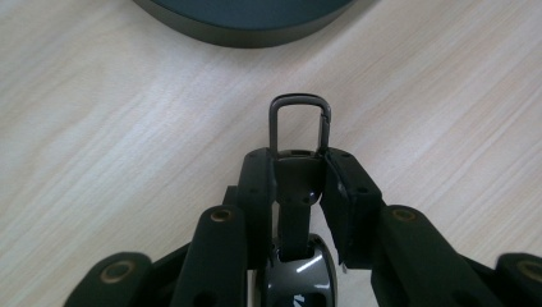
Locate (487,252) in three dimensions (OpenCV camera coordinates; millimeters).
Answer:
(134, 61, 170)

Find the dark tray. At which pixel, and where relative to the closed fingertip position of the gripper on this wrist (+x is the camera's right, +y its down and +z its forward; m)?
[247, 22], offset (-0.019, -0.059, -0.005)

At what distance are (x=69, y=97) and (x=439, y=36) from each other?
7.51 inches

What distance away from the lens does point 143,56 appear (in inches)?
5.13

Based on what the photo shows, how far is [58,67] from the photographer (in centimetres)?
12.5

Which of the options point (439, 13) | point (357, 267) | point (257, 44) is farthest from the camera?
point (439, 13)

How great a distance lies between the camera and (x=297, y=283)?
97 mm

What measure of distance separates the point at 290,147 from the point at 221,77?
0.163 feet

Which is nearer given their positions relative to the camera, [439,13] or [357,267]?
[357,267]

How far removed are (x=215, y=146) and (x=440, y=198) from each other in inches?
5.22

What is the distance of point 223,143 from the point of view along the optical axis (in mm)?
140

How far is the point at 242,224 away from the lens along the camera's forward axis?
6.8cm

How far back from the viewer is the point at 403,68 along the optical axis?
150 mm

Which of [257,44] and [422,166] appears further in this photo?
[422,166]

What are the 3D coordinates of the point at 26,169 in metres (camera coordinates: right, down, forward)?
(-0.114, 0.007, 0.128)

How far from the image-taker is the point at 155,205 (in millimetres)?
139

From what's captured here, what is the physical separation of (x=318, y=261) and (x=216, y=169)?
68 mm

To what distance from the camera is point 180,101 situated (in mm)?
135
